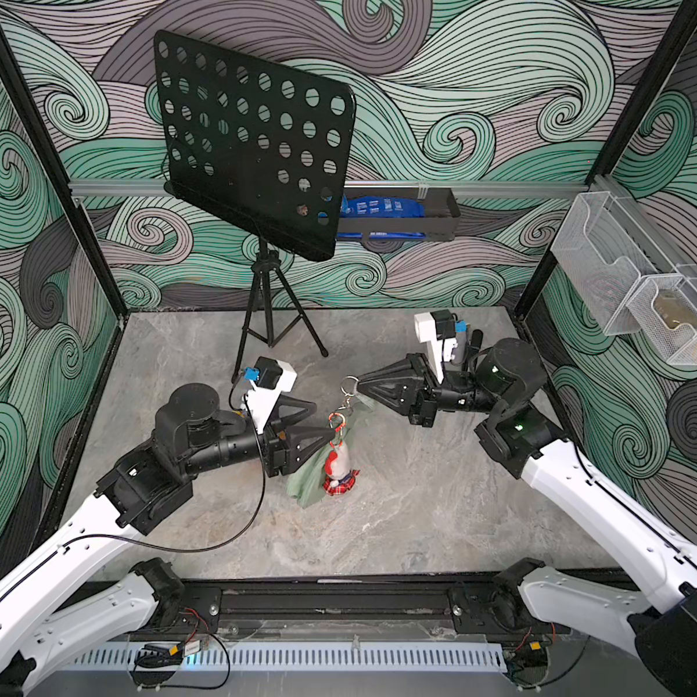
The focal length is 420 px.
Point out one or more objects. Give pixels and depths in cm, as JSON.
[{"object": "blue snack package", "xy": [363, 206], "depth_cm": 93.8}, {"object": "black base rail", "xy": [413, 606], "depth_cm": 75.9}, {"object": "white perforated cable duct", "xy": [467, 655], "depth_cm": 70.9}, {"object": "black stapler", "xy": [474, 345], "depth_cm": 110.3}, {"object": "black perforated music stand", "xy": [266, 147], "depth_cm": 68.2}]
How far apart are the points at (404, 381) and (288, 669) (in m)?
0.53
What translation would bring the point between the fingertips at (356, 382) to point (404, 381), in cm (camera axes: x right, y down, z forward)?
6.1, -0.3, -2.7
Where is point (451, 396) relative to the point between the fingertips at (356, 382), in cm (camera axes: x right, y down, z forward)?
12.1, 1.5, -3.6
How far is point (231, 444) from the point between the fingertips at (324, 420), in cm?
14.2
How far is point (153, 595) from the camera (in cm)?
62.6
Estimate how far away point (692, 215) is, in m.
0.73
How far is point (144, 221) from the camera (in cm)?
106.2
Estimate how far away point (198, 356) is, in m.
1.14
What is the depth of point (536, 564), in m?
0.66
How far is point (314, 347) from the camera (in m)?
1.12
